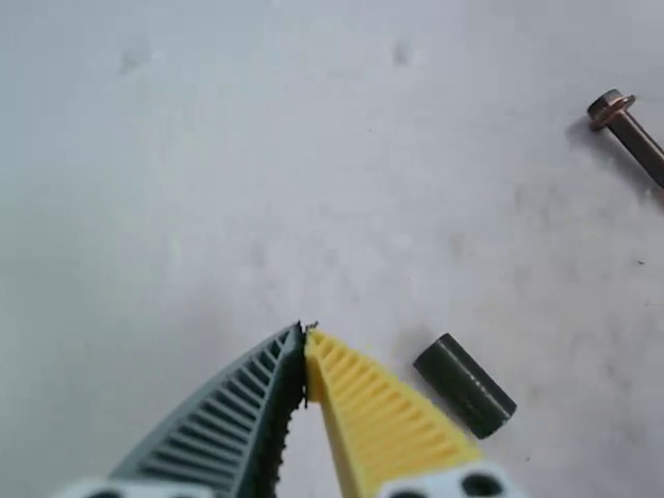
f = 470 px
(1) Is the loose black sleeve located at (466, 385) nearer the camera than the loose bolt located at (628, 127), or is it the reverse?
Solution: It looks like the loose black sleeve is nearer.
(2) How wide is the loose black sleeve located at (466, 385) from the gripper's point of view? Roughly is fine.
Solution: Approximately 2 cm.
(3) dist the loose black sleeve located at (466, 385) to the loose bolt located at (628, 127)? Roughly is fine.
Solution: Close to 14 cm.
